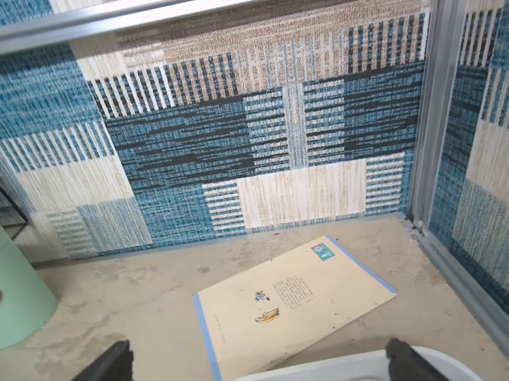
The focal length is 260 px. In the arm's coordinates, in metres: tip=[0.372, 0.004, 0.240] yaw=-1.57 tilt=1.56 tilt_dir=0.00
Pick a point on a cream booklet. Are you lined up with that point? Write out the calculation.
Cream booklet: at (294, 305)
Where the gripper would land, going straight down: below the picture
Gap right in the picture ≈ 0.012 m
Gap up in the picture ≈ 0.222 m
Picture right, in the arm's axes = (cos(yaw), sin(yaw)) = (cos(-1.57), sin(-1.57)) = (0.001, -1.000)
Picture up, in the arm's axes = (-sin(yaw), cos(yaw)) = (1.000, 0.001)
Move = gap right * picture right + gap up * picture up = 0.012 * (0.001, -1.000) + 0.222 * (1.000, 0.001) = (0.222, -0.012) m
Goal = tip + move = (0.372, 0.004) + (0.222, -0.012) = (0.594, -0.008) m
Length of the move = sqrt(0.222^2 + (-0.012)^2) = 0.222 m
Lined up (within 0.02 m)? 0.222 >= 0.02, so no
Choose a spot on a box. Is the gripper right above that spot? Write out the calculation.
Box: at (275, 377)
Where the gripper would land, going straight down: below the picture
Gap right in the picture ≈ -0.014 m
Gap up in the picture ≈ 0.095 m
Picture right, in the arm's axes = (cos(yaw), sin(yaw)) = (cos(-1.57), sin(-1.57)) = (0.001, -1.000)
Picture up, in the arm's axes = (-sin(yaw), cos(yaw)) = (1.000, 0.001)
Move = gap right * picture right + gap up * picture up = -0.014 * (0.001, -1.000) + 0.095 * (1.000, 0.001) = (0.095, 0.014) m
Goal = tip + move = (0.372, 0.004) + (0.095, 0.014) = (0.467, 0.018) m
Length of the move = sqrt(0.095^2 + 0.014^2) = 0.096 m
Lined up (within 0.02 m)? 0.096 >= 0.02, so no
